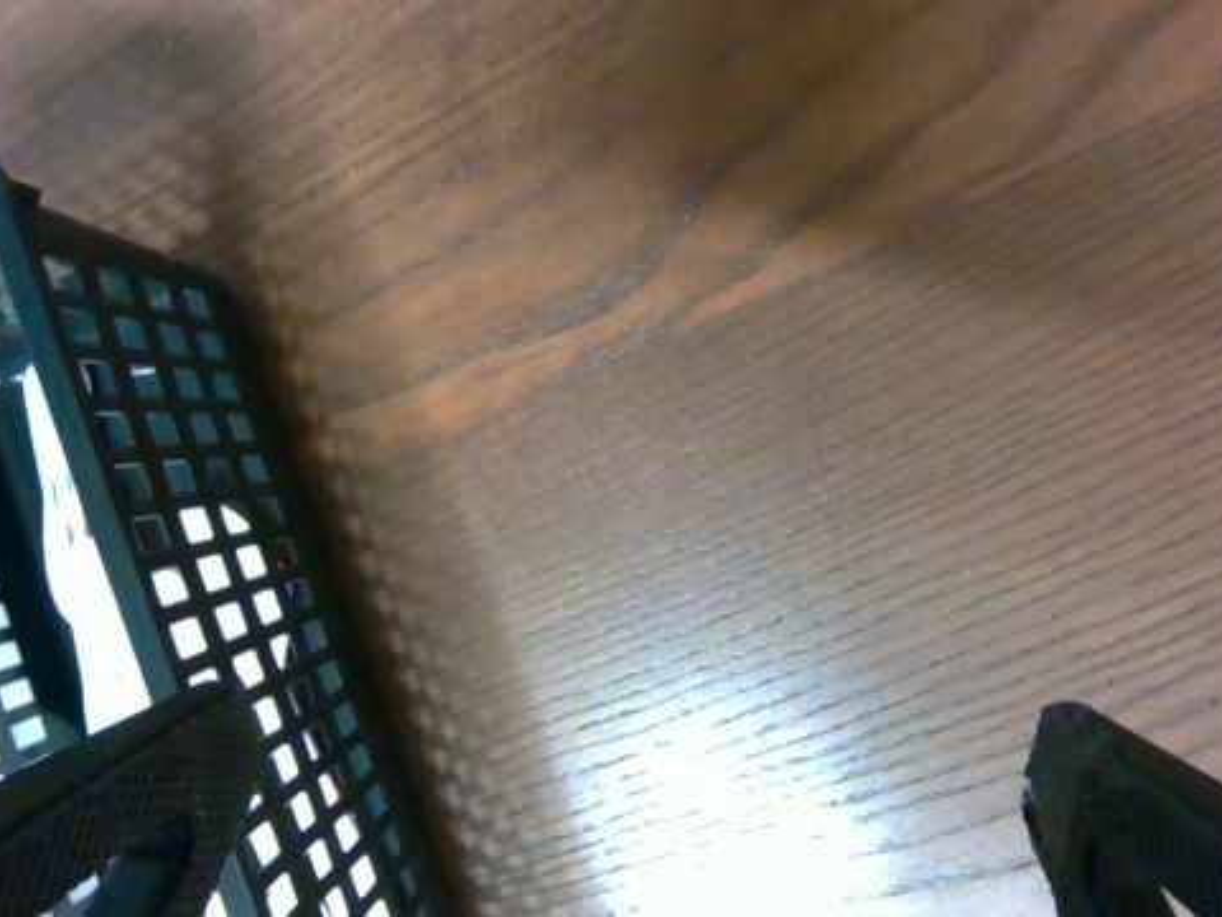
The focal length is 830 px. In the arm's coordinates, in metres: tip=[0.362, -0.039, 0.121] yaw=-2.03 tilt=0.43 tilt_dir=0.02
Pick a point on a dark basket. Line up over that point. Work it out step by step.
Dark basket: at (176, 475)
Where the gripper would land: (740, 563)
Error right in the picture ≈ -0.130 m
Error up in the picture ≈ 0.025 m
Picture right, in the arm's axes = (cos(yaw), sin(yaw)) = (cos(-2.03), sin(-2.03)) = (-0.443, -0.896)
Picture up, in the arm's axes = (-sin(yaw), cos(yaw)) = (0.896, -0.443)
Move = error right * picture right + error up * picture up = -0.130 * (-0.443, -0.896) + 0.025 * (0.896, -0.443) = (0.080, 0.105) m
New position = tip + move = (0.362, -0.039) + (0.080, 0.105) = (0.442, 0.066) m
Length of the move = sqrt(0.080^2 + 0.105^2) = 0.132 m
Lined up already (within 0.02 m)? 0.132 >= 0.02, so no
